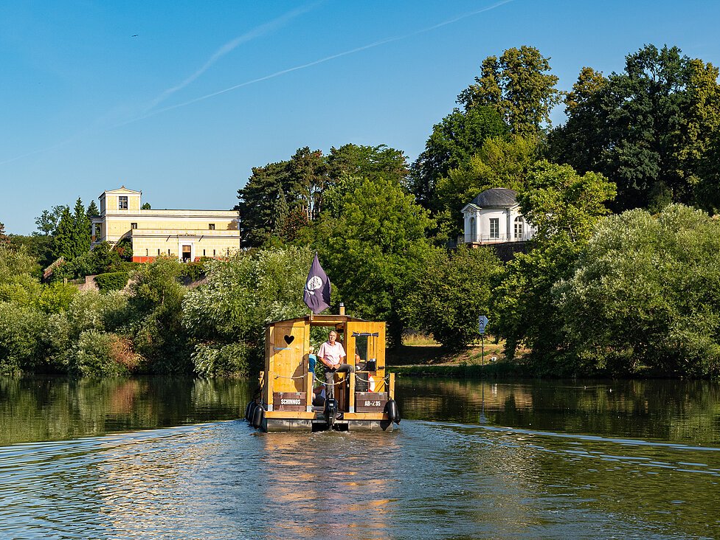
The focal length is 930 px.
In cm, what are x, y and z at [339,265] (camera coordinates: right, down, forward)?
(-169, -40, 7711)

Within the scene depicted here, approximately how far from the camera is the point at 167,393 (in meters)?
50.0

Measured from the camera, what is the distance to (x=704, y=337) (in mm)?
50962

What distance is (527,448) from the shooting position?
23.7 metres

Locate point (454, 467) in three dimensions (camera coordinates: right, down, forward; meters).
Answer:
(2.08, 4.33, 20.39)

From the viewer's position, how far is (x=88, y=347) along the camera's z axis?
7111cm

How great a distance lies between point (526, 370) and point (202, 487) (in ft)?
144

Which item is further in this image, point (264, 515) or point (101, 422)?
point (101, 422)

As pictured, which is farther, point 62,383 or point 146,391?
point 62,383

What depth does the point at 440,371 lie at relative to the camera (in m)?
64.7

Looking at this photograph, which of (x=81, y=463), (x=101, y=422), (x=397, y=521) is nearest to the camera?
(x=397, y=521)

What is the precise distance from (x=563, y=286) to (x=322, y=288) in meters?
29.2

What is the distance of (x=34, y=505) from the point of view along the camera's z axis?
16.9m

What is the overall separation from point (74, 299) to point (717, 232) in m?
50.2

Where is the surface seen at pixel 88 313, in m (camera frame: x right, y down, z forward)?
(-21.71, 3.45, 73.85)

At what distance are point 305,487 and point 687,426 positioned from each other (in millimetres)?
16030

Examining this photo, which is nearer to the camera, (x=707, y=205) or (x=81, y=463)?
(x=81, y=463)

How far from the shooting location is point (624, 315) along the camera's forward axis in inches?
2082

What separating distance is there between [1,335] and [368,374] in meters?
56.4

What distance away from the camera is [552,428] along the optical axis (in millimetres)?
28770

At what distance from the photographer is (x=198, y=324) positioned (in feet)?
221

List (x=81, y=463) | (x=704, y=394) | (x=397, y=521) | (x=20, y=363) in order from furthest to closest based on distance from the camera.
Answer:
(x=20, y=363), (x=704, y=394), (x=81, y=463), (x=397, y=521)

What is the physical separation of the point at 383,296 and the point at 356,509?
6018 centimetres
